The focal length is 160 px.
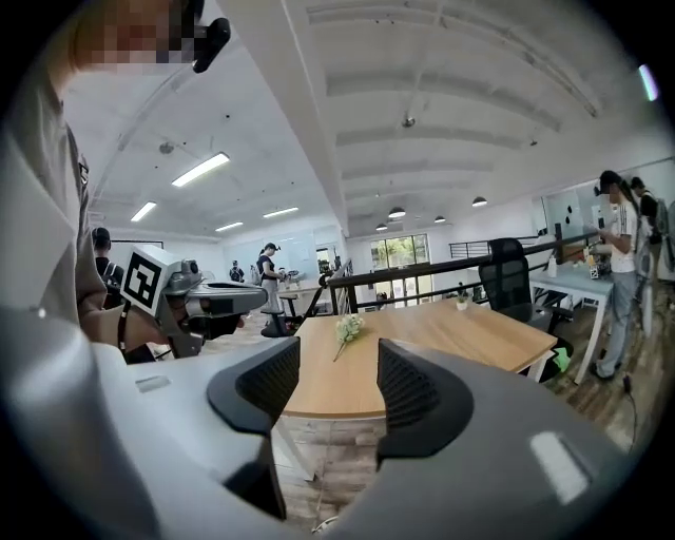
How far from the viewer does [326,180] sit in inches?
76.37

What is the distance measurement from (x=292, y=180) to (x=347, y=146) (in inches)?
73.54

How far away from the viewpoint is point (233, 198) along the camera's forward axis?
4326mm

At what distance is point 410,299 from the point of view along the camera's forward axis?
3.953 feet

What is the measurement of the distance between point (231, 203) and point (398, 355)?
6.001 meters

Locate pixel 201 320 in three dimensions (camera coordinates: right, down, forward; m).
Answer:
(-0.199, 0.084, 0.188)

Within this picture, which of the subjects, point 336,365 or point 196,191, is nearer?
point 336,365

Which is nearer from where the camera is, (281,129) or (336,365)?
(336,365)

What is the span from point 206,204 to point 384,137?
17.675ft

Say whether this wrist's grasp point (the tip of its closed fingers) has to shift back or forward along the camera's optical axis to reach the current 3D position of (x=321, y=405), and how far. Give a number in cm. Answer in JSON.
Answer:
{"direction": "forward", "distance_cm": 27.9}

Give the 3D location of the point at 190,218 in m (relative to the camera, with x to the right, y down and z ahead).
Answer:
(-5.184, -1.600, 4.375)

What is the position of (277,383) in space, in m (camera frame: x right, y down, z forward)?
(-0.032, 0.065, 0.072)

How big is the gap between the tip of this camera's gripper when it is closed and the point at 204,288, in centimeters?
19.2

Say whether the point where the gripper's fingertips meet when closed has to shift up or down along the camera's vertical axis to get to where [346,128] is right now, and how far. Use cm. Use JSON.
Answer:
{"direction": "up", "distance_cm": 278.2}

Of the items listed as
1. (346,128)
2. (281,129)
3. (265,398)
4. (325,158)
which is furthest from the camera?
(346,128)

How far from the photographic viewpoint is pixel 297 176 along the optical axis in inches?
159.35

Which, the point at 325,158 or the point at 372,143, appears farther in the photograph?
the point at 372,143

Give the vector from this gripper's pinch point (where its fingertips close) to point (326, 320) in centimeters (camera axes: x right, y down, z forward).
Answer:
(-6.2, 34.5, 98.1)

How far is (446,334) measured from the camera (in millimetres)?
630

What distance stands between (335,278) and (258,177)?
3.979m

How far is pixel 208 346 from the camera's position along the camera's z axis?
2219 millimetres

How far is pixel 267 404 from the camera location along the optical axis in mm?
61

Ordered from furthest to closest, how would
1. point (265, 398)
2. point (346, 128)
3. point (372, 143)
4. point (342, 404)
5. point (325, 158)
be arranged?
1. point (372, 143)
2. point (346, 128)
3. point (325, 158)
4. point (342, 404)
5. point (265, 398)

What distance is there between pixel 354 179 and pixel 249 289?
5.070 meters

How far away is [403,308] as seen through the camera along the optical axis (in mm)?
1070

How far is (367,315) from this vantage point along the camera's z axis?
3.477 feet

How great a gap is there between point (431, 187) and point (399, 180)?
145.9 centimetres
